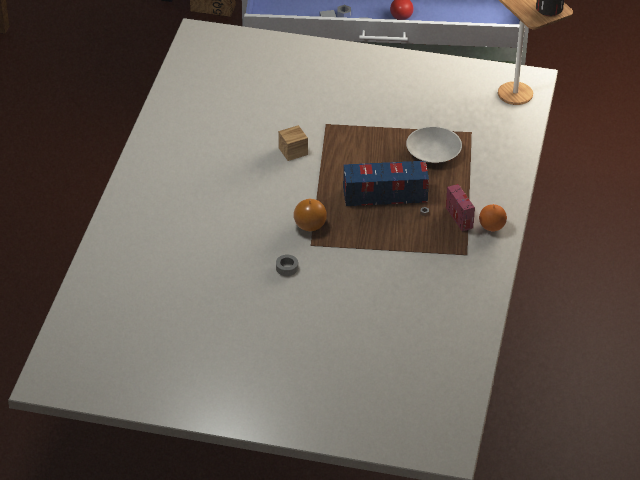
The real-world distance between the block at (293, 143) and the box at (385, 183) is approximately 0.3 metres.
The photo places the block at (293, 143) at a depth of 4.6 metres.
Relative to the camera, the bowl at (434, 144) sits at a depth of 4.7 metres.
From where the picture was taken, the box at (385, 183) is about 4.5 metres away.
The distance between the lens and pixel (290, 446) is 4.0 metres.
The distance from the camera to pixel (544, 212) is 5.4 metres.
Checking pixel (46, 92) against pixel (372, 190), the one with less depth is pixel (372, 190).
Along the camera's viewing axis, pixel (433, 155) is 4.6 metres out.
